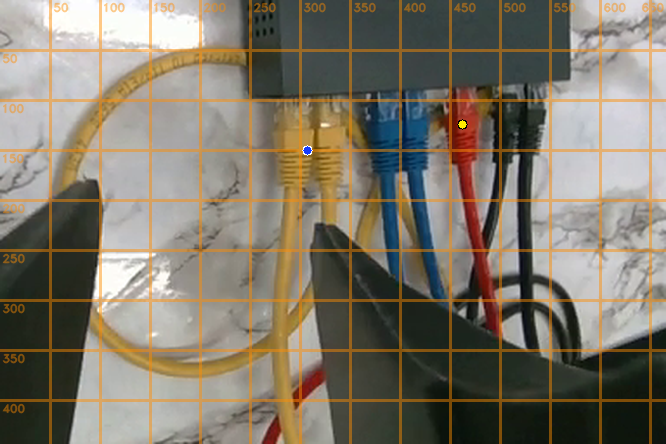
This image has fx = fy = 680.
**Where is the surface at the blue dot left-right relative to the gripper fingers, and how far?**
Right: 3.4 centimetres.

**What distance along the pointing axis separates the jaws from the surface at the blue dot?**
About 8.3 centimetres.

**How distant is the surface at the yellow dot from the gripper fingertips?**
About 18.1 centimetres.

